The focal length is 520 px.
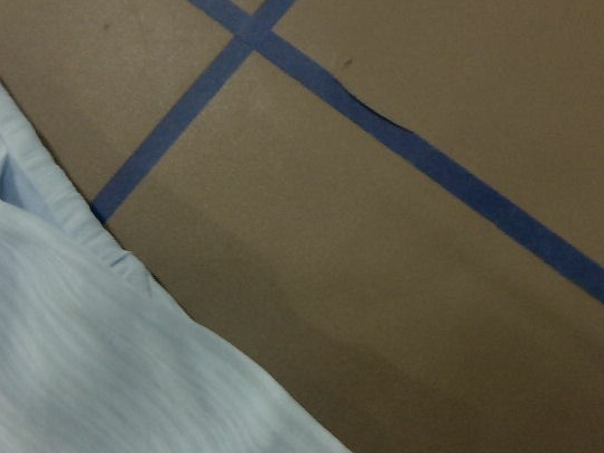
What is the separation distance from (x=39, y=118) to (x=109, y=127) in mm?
30

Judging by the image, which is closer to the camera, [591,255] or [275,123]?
[591,255]

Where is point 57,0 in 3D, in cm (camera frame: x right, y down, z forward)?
(-10.2, -9.4, 21.6)

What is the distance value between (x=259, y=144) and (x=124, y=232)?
0.059 metres

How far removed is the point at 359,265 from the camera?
0.575ft

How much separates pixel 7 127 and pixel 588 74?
20.7 centimetres

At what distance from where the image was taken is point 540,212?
0.171 metres

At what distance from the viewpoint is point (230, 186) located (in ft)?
0.615

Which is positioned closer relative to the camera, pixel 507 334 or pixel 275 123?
pixel 507 334

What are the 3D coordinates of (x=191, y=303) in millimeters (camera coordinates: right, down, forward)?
(-39, 27, 180)

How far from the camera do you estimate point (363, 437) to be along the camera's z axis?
163mm

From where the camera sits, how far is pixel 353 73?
0.191 metres

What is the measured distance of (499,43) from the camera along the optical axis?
0.185m

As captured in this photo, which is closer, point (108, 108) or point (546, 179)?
point (546, 179)

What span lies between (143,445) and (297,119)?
12.3cm

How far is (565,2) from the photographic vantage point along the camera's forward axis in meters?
0.185

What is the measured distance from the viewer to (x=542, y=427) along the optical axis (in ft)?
0.516

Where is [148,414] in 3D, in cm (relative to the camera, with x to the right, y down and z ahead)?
(-5.0, 6.1, 16.7)

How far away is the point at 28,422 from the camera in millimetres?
172

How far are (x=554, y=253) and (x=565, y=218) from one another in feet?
0.041

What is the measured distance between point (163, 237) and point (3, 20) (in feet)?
0.399
